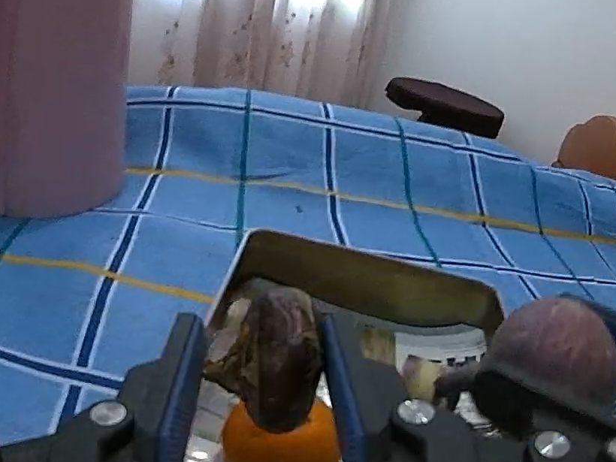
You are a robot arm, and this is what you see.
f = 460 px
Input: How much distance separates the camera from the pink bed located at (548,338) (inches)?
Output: I don't see the pink bed anywhere in the frame.
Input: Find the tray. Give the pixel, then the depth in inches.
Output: (366,272), 10.0 inches
